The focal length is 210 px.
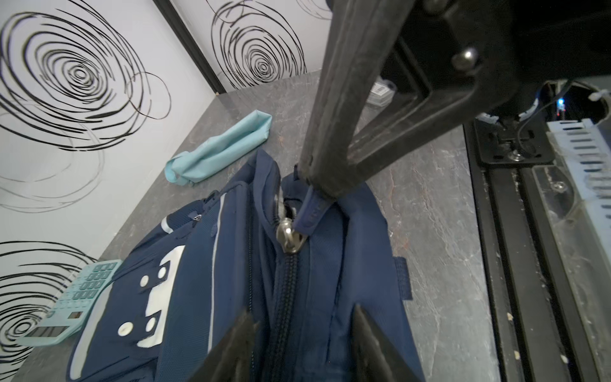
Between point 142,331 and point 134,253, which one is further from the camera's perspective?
point 134,253

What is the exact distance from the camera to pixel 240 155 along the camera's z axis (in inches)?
19.41

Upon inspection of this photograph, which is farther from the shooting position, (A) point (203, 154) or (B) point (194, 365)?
(A) point (203, 154)

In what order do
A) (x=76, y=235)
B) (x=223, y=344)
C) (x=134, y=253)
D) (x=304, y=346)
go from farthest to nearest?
(x=76, y=235), (x=134, y=253), (x=304, y=346), (x=223, y=344)

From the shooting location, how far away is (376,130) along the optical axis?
89mm

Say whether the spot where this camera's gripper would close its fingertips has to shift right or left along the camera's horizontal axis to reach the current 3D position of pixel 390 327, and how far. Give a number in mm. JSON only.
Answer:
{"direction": "right", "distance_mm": 38}

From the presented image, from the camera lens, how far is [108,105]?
21.07 inches

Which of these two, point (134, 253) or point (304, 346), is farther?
point (134, 253)

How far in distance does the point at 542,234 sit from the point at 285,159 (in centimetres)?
37.7

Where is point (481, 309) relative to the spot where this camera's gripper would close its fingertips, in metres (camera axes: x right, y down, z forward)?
(0.178, 0.056, 0.117)

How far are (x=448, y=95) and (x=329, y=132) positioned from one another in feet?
0.160

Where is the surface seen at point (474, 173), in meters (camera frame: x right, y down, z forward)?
(0.231, -0.027, 0.288)

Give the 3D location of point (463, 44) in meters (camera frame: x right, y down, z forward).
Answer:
(0.051, -0.045, 0.068)

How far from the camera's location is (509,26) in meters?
0.067

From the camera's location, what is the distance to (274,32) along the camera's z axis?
617 millimetres

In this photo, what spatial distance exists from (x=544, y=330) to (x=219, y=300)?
0.925 ft

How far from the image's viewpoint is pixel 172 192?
1.719 ft

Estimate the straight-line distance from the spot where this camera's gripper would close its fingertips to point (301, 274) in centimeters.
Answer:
1.7

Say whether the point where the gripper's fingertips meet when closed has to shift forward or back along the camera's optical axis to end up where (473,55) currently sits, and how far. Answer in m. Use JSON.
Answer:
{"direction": "back", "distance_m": 0.025}

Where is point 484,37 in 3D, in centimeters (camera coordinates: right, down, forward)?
(5.7, -4.6, 6.7)

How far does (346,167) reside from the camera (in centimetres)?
8.0

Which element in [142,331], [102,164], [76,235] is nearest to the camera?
[142,331]

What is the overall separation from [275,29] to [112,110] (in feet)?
1.567

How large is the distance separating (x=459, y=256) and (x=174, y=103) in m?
0.804

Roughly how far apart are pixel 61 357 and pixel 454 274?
0.630 m

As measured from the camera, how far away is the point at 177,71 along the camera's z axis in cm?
68.1

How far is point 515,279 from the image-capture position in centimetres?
21.4
